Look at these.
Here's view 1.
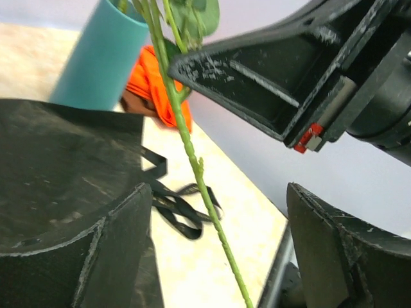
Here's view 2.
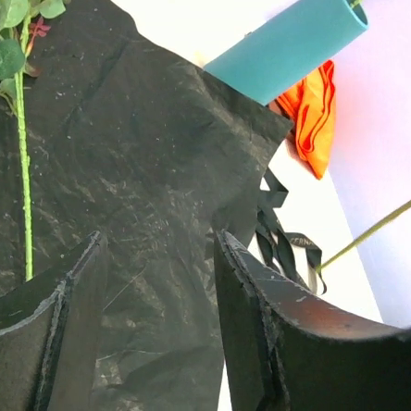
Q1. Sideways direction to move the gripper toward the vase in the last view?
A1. right

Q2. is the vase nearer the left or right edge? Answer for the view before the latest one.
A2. left

